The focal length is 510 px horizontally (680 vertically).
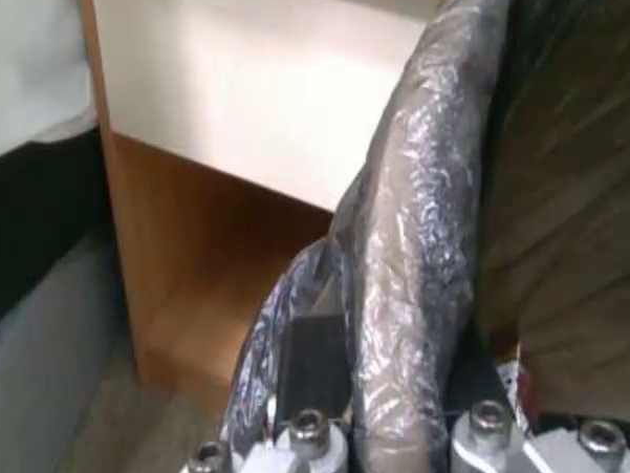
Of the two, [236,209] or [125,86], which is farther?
[236,209]

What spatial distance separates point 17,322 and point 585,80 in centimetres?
47.8

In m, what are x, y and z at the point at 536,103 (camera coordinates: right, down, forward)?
(0.076, -0.034, 0.177)

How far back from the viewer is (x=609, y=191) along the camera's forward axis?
0.191 meters

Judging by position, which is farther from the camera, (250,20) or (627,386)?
(250,20)

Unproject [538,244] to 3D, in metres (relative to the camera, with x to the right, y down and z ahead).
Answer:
(0.088, 0.003, 0.199)

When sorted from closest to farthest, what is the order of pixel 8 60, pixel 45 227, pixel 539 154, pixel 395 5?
1. pixel 539 154
2. pixel 395 5
3. pixel 8 60
4. pixel 45 227

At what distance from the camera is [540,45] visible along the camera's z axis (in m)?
0.167

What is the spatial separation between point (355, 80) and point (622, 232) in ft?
0.703

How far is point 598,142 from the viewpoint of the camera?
0.603 ft

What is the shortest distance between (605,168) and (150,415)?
55.0 centimetres

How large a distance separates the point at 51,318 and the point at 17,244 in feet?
0.245

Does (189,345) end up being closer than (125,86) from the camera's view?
No

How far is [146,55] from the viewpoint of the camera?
440 mm

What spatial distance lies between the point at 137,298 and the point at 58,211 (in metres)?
0.130

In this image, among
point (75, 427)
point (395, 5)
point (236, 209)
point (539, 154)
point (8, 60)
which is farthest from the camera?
point (236, 209)

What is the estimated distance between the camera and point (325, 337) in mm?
121

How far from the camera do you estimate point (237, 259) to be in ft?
2.350

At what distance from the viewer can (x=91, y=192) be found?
0.539 meters

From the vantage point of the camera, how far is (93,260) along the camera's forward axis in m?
0.557

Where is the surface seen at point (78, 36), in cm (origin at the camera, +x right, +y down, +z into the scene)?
(-20.9, -13.2, 46.5)

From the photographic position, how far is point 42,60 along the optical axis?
44.1 cm

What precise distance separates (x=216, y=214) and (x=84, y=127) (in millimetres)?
227
